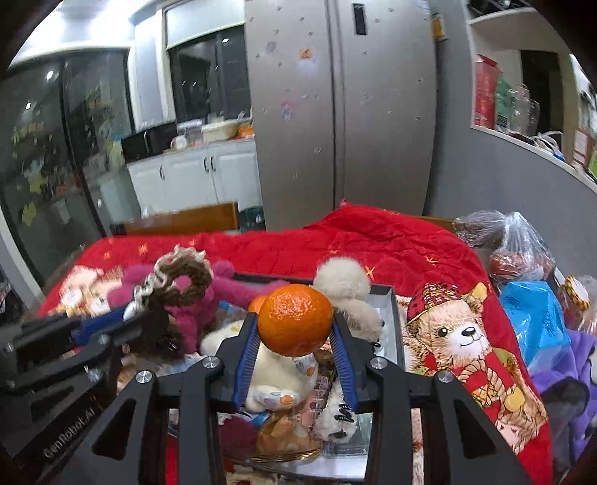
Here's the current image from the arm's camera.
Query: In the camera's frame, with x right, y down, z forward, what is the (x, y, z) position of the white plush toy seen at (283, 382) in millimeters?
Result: (-9, 100, 163)
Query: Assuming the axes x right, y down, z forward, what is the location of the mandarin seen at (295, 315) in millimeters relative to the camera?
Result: (1, 26, 101)
